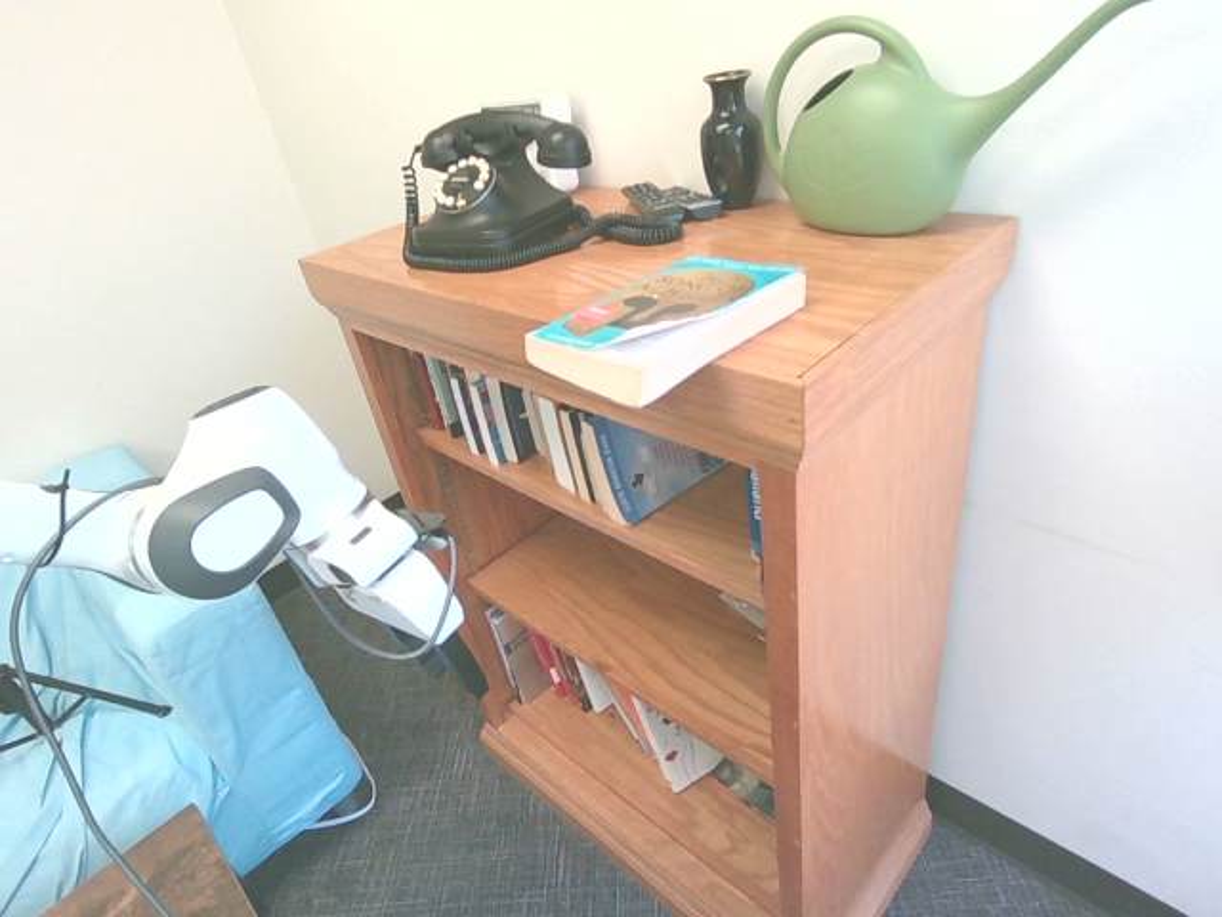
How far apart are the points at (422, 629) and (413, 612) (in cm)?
1.8
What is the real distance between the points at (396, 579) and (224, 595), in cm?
12.8
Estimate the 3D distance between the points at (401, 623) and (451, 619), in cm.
5.8
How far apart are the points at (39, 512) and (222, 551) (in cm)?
15.4
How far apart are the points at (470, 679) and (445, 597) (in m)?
0.117
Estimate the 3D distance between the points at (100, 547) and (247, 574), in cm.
14.5
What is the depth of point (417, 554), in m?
0.645
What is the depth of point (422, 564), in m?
0.641
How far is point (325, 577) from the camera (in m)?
0.653
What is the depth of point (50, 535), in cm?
58.6
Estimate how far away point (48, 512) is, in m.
0.586
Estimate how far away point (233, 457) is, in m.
0.591
